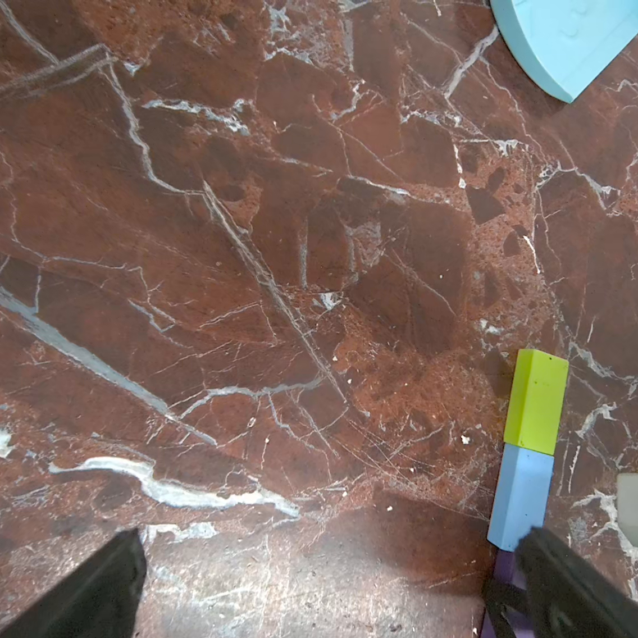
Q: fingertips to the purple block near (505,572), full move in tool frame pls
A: 10.8 cm to the right, 14.3 cm down, 8.6 cm forward
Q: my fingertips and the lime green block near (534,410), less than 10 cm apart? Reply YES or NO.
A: NO
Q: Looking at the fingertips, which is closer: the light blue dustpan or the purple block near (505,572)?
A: the purple block
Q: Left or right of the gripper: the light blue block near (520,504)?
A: right
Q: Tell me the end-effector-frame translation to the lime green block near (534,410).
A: 13.1 cm to the right, 6.3 cm down, 13.5 cm forward
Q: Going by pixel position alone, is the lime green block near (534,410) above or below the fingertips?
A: above
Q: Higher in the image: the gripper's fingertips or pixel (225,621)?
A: the gripper's fingertips
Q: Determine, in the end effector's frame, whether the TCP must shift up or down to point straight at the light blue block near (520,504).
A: down
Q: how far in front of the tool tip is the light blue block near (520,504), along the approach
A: around 10.5 cm
